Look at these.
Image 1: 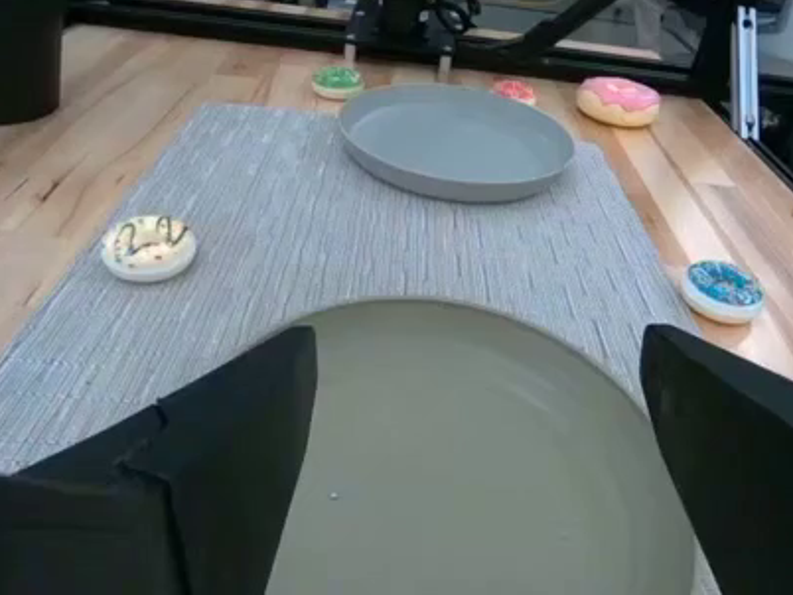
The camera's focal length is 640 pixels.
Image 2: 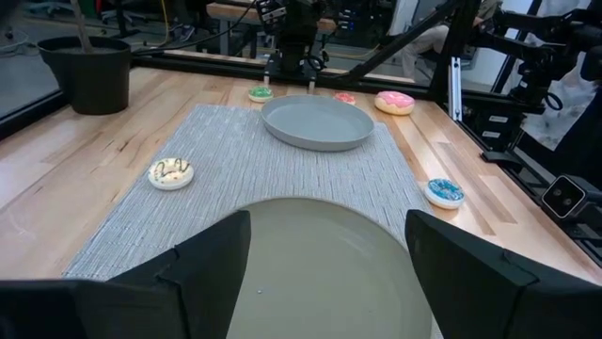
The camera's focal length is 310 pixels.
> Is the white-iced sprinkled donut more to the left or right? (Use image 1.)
Left.
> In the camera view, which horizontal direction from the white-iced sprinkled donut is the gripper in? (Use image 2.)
Right.
